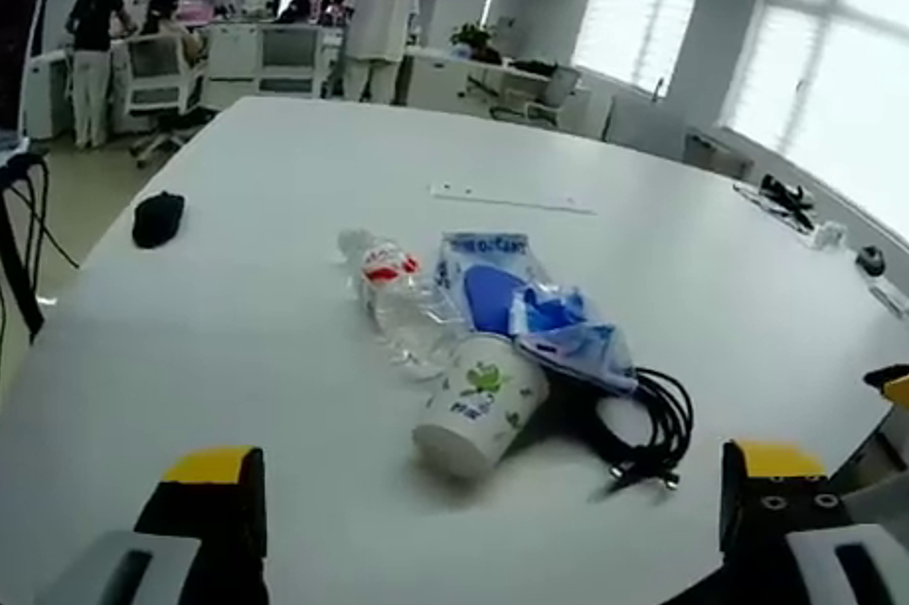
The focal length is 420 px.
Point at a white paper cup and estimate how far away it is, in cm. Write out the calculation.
Pixel: (487, 398)
Opposite edges: (441, 380), (515, 436)
Size in the image = √((515 − 441)² + (436 − 380)²) = 93 px
Actual size ≈ 5.8 cm
Depth = focal length × actual size ÷ size in the image = 420 × 5.8 ÷ 93 = 26.2 cm
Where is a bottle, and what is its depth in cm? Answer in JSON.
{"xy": [415, 319], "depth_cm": 31.3}
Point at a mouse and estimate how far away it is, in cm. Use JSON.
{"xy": [157, 216], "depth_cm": 35.0}
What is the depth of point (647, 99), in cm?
345.9
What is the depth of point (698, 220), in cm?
88.9
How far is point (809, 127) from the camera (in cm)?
201.8
